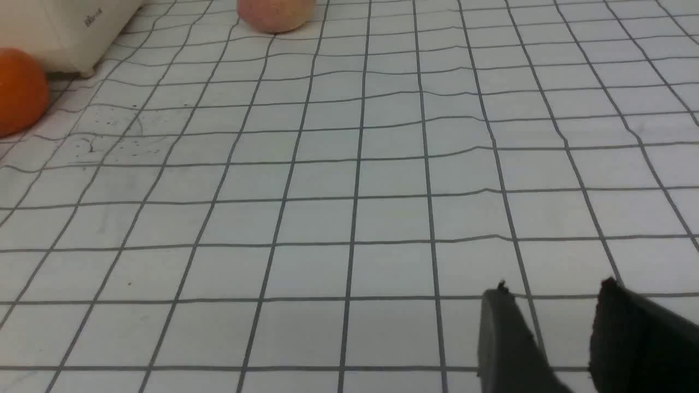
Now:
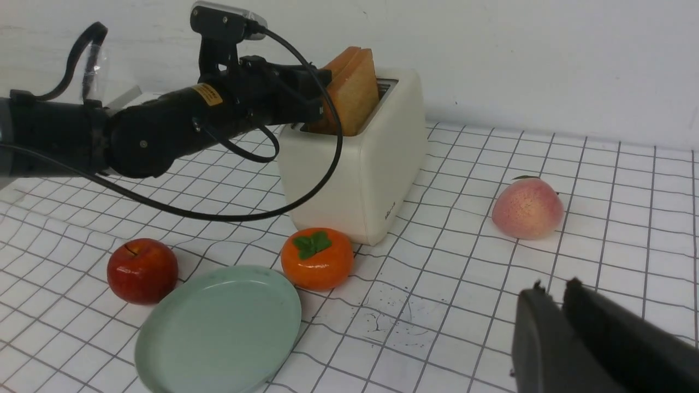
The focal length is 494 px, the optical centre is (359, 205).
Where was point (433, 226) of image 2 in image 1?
[171, 46]
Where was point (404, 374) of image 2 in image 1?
[132, 184]
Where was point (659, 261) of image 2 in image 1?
[427, 21]
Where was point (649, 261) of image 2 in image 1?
[417, 23]
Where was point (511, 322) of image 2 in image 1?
[274, 103]
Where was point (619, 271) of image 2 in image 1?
[388, 37]
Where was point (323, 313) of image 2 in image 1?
[10, 156]
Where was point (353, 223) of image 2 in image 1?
[33, 28]
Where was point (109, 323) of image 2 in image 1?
out of view
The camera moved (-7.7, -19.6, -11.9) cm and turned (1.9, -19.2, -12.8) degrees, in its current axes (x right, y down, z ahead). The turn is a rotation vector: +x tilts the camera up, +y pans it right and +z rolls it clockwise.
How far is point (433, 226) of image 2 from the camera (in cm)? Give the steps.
Same point in image 1: (171, 46)
Lens distortion: small
Without the rotation = (171, 46) rotated by (-1.9, 19.2, 12.8) degrees = (379, 55)
Shift in y = 55 - 226 = -171 px
Pixels from centre = 55 - 205 = -150 px
Depth = (focal length × move down - pixels from centre × move ahead) / shift = (494 × (-19.6) - (-150) × (-11.9)) / (-171) = (-9682.4 - 1785) / (-171) = -11467.4 / (-171) = 67.1 cm
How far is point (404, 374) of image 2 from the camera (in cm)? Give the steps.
Same point in image 1: (132, 184)
Lens distortion: small
Without the rotation = (132, 184) rotated by (-1.9, 19.2, 12.8) degrees = (318, 174)
Shift in y = 174 - 374 = -200 px
Pixels from centre = 174 - 205 = -31 px
Depth = (focal length × move down - pixels from centre × move ahead) / shift = (494 × (-19.6) - (-31) × (-11.9)) / (-200) = (-9682.4 - 368.9) / (-200) = -10051.3 / (-200) = 50.3 cm
